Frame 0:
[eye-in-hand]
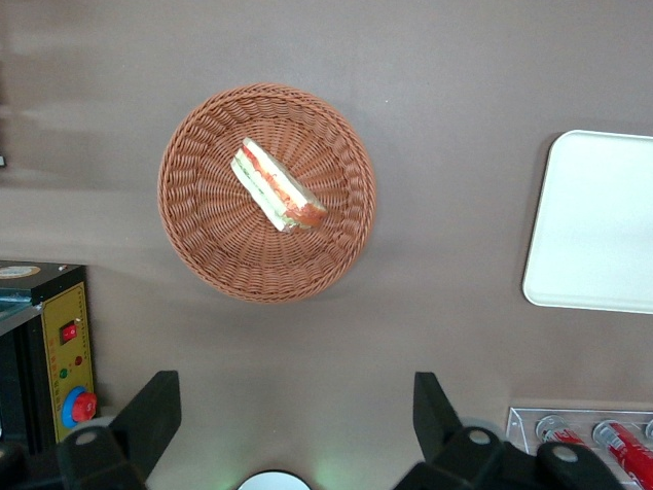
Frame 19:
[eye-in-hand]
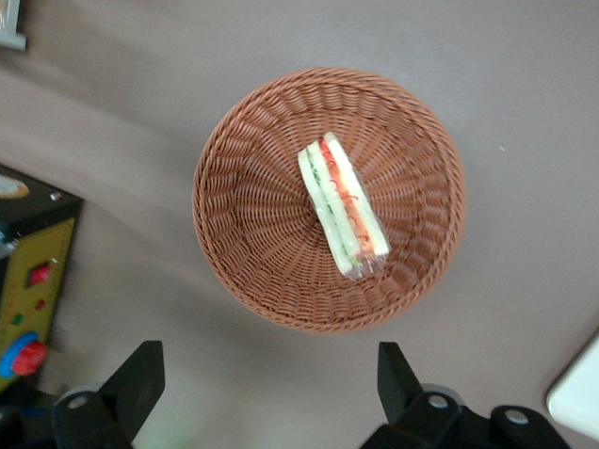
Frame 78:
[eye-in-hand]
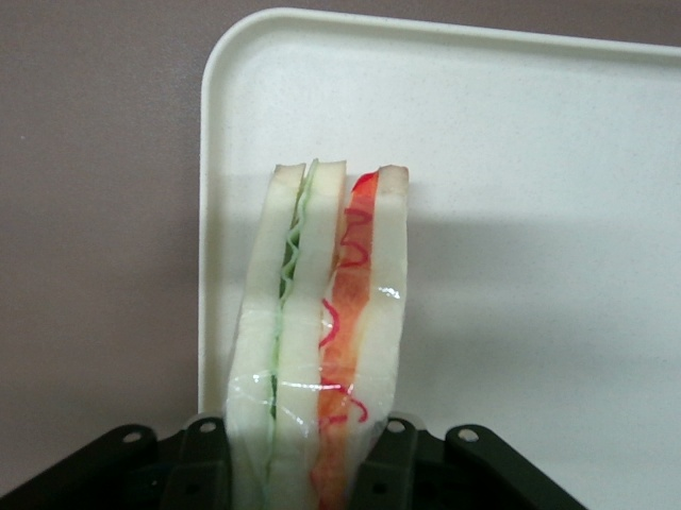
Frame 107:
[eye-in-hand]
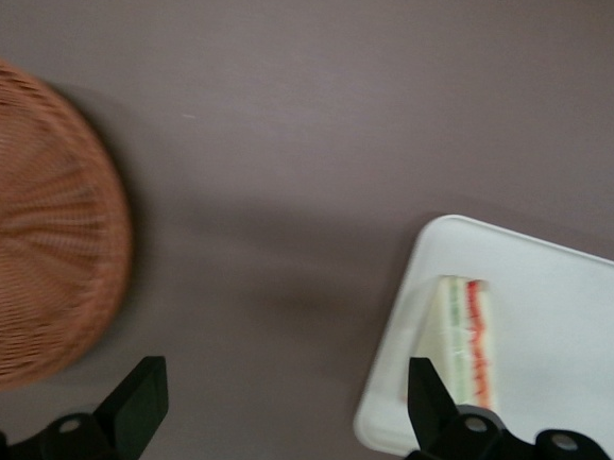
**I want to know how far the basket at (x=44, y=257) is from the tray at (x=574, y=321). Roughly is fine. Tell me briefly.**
Around 21 inches, point to point.

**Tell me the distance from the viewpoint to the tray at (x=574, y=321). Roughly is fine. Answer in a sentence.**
The depth is 17 inches.

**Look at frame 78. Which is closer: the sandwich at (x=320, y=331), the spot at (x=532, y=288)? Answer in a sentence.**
The sandwich at (x=320, y=331) is nearer the lens.

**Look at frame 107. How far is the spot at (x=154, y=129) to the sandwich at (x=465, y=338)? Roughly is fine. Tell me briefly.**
approx 14 inches

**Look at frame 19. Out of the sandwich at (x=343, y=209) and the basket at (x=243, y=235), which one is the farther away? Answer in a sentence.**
The basket is more distant.

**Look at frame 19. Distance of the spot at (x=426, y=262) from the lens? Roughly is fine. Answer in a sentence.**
The depth is 16 inches.

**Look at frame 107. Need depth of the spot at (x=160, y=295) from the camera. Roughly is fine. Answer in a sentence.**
That's 16 inches.

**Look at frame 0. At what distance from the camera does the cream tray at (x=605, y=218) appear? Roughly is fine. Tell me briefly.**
Approximately 23 inches.

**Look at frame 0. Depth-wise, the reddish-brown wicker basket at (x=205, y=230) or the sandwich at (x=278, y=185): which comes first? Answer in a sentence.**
That's the sandwich.

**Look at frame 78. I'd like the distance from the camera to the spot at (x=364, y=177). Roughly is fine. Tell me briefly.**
Close to 6 inches.

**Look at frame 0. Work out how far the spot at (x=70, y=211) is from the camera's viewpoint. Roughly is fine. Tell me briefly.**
Approximately 23 inches.

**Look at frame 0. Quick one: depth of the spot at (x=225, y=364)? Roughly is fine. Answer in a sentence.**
It's about 26 inches away.

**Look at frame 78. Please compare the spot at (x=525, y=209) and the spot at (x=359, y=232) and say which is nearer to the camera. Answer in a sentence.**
The spot at (x=359, y=232) is closer.

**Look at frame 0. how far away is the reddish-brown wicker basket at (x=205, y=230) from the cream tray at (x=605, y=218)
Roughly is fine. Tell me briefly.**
Estimated: 24 inches.

